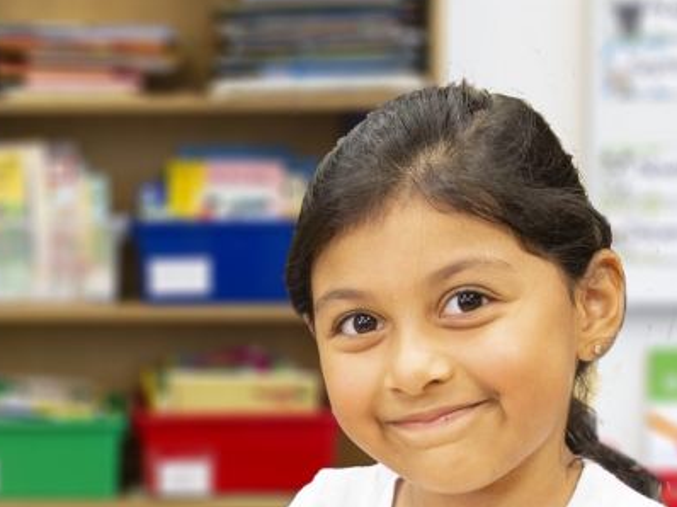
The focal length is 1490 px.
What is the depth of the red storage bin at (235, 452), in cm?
282.8
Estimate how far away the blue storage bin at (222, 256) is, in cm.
279.7
